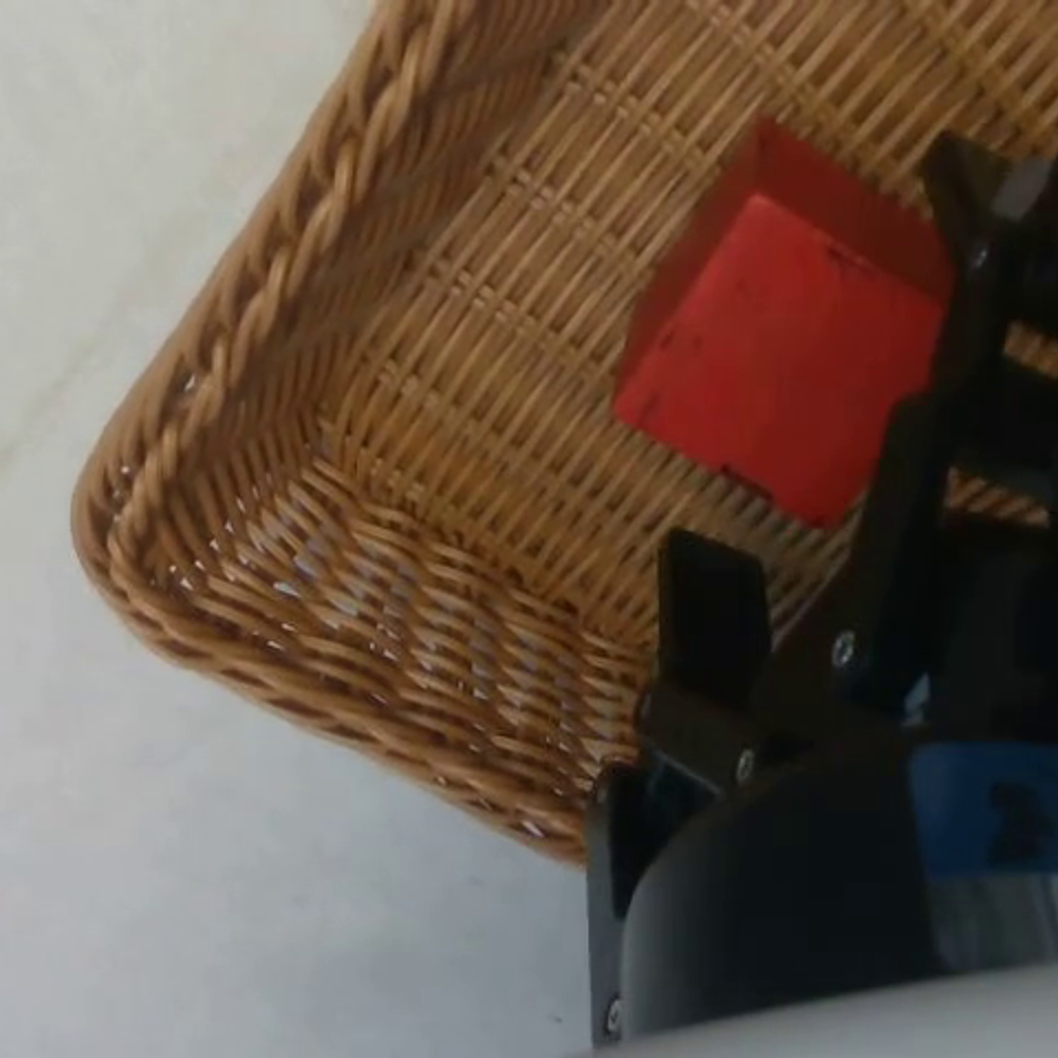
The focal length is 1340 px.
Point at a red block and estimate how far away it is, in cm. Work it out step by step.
Pixel: (787, 320)
Edges: (709, 466), (870, 193)
Apparent span = √((870 - 709)² + (466 - 193)²) = 317 px
Real span ≈ 6.2 cm
Depth = focal length · real span / apparent span = 1340 · 6.2 / 317 = 26.2 cm
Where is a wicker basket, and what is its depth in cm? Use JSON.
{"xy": [366, 501], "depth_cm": 32.3}
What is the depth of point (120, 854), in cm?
42.7
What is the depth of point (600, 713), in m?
0.338
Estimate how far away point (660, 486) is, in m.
0.320
